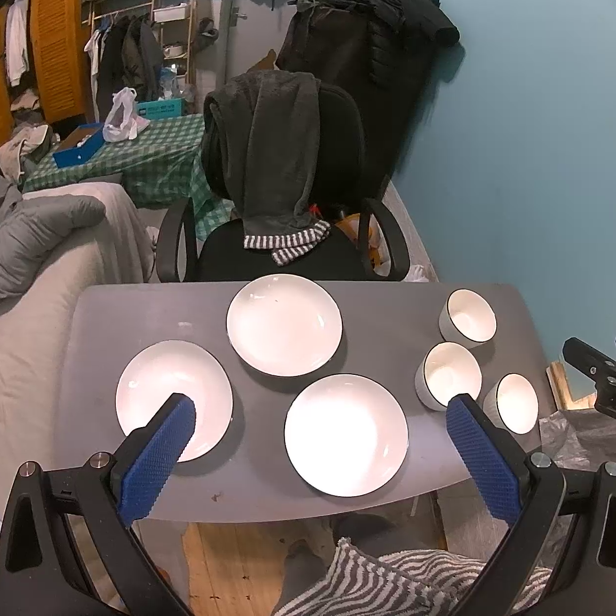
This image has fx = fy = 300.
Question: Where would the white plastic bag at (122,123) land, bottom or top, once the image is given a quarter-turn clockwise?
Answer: top

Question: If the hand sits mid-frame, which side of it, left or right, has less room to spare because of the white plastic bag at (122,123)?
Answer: left

